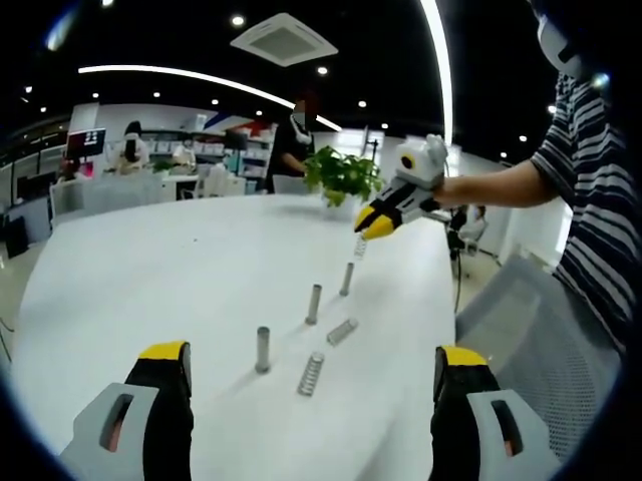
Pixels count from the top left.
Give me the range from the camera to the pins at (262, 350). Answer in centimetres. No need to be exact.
About 18 centimetres
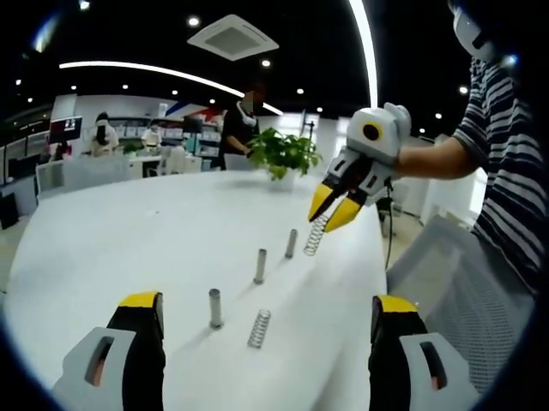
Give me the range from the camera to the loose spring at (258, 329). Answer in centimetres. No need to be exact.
About 18 centimetres
